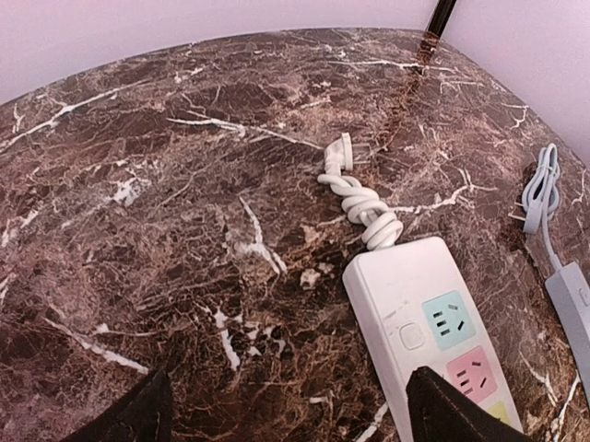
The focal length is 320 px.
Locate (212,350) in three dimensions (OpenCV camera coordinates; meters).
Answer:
(-0.046, 0.078, 0.179)

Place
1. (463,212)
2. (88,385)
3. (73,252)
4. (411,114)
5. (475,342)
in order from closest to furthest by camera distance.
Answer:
(88,385) < (475,342) < (73,252) < (463,212) < (411,114)

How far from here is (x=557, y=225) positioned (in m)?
0.297

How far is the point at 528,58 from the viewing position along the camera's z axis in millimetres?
492

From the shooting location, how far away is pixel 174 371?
0.548 ft

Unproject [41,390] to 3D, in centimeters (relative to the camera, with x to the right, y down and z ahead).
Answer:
(-15.7, 10.8, 13.9)

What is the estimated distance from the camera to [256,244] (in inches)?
8.85

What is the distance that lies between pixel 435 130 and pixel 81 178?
15.16 inches

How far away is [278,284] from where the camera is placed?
210 mm

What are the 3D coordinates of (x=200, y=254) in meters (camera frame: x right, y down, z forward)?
(-0.060, 0.022, 0.214)

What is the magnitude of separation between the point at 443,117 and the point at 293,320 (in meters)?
0.336

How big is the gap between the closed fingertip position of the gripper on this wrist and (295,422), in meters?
0.093

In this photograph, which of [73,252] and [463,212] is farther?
[463,212]

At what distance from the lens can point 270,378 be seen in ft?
0.571

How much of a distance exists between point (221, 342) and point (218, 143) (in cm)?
17.4

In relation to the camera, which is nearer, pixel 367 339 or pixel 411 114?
pixel 367 339

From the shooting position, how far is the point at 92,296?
0.598 feet

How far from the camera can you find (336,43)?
444 millimetres

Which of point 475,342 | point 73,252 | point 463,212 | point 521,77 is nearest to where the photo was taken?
point 475,342

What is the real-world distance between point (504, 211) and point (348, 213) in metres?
0.194

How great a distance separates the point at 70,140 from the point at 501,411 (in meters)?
0.421

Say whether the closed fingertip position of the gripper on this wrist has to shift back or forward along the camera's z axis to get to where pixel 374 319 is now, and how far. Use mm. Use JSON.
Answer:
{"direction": "forward", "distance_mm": 81}

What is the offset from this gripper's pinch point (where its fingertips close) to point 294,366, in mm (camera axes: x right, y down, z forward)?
(2, 34, 88)

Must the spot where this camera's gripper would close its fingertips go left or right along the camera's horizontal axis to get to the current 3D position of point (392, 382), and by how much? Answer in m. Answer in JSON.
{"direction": "right", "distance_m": 0.058}

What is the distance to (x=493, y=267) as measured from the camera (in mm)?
244

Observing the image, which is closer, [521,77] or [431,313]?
[431,313]

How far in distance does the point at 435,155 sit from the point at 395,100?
99mm
